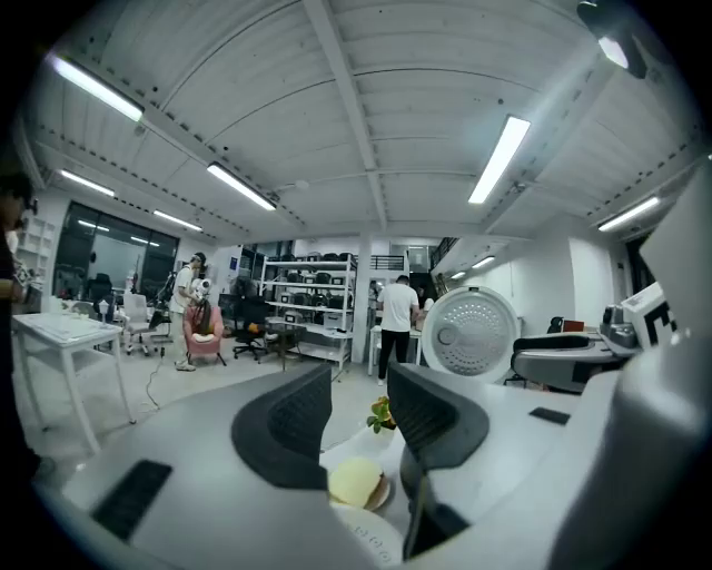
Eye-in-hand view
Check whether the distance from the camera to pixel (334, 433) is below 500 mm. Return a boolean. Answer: False
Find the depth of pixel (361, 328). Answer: Approx. 123.8 in
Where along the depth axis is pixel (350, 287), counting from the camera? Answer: Approx. 126.2 in
